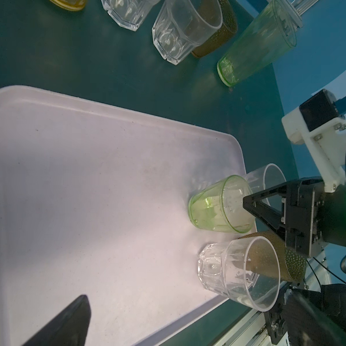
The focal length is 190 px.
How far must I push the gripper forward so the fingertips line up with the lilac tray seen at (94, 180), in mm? 137
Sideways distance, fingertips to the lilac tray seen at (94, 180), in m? 0.101 to the left
